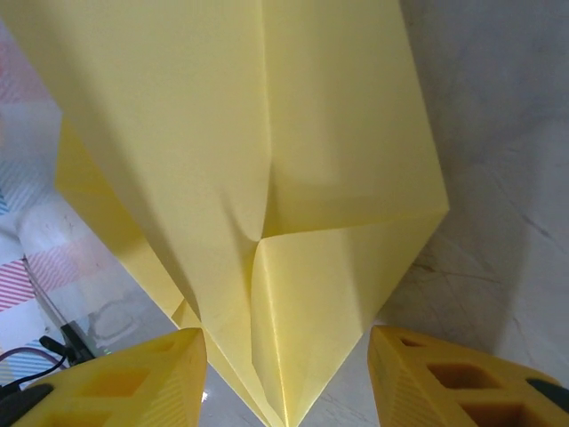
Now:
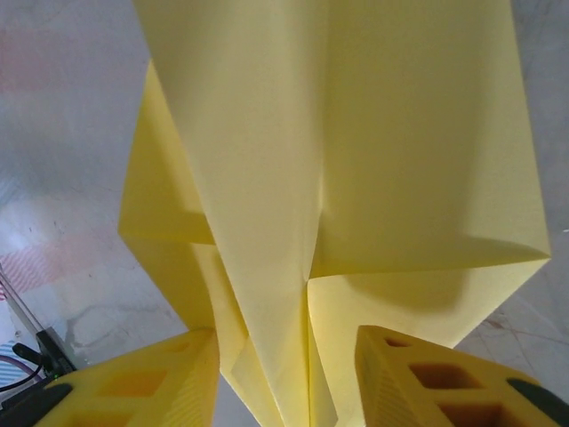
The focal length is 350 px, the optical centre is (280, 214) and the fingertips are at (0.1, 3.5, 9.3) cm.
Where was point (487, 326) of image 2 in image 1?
[421, 270]
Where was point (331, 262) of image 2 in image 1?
[281, 220]
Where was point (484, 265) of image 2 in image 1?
[402, 218]
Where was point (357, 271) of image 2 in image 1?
[303, 229]
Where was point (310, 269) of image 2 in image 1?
[262, 229]
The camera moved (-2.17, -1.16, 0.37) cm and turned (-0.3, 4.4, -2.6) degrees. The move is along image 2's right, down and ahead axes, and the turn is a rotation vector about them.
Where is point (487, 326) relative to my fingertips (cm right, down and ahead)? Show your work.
Match in image 1: (421, 270)
Lens distortion: small
With the camera's turn undone = (421, 270) rotated by (0.3, -4.4, 2.6) degrees = (388, 272)
Shift in x = 388 - 487 = -99 px
Pixels from centre = 388 - 280 = 108 px
Depth = (focal length * move right - pixels from centre * move ahead) / shift = (350 * (-2.17) - 108 * 0.37) / (-99) = (-759.5 - 39.96) / (-99) = -799.46 / (-99) = 8.1 cm
Right of the camera = (x - centre x) * depth / focal length = (487 - 280) * 8.1 / 350 = 4.8 cm
Down from the camera = (y - centre y) * depth / focal length = (326 - 214) * 8.1 / 350 = 2.6 cm
From the fingertips = (right, down, depth) - fingertips = (4.8, 2.6, 8.1) - (0.1, 3.5, 9.3) = (4.7, -0.9, -1.2) cm
Between the fingers? maybe
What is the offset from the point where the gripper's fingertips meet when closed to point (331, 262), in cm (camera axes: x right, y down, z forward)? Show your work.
Match in image 1: (281, 220)
Lens distortion: small
With the camera's turn undone = (281, 220) rotated by (0.3, -4.4, 2.6) degrees = (254, 218)
Shift in x = 254 - 331 = -77 px
Pixels from centre = 254 - 280 = -26 px
Depth = (focal length * move right - pixels from centre * move ahead) / shift = (350 * (-2.17) - (-26) * 0.37) / (-77) = (-759.5 - (-9.62)) / (-77) = -749.88 / (-77) = 9.7 cm
Right of the camera = (x - centre x) * depth / focal length = (331 - 280) * 9.7 / 350 = 1.4 cm
Down from the camera = (y - centre y) * depth / focal length = (262 - 214) * 9.7 / 350 = 1.3 cm
From the fingertips = (right, down, depth) - fingertips = (1.4, 1.3, 9.7) - (0.1, 3.5, 9.3) = (1.3, -2.2, 0.4) cm
Between the fingers? maybe
